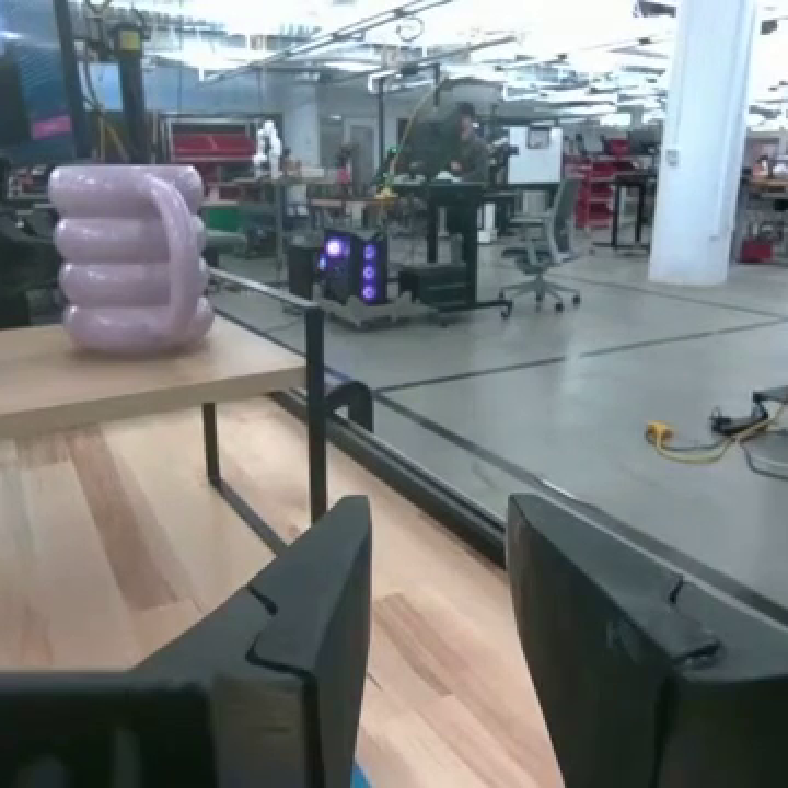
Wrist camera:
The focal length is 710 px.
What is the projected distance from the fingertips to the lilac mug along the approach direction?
About 0.297 m.
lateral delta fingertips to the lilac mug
Left 0.141 m.
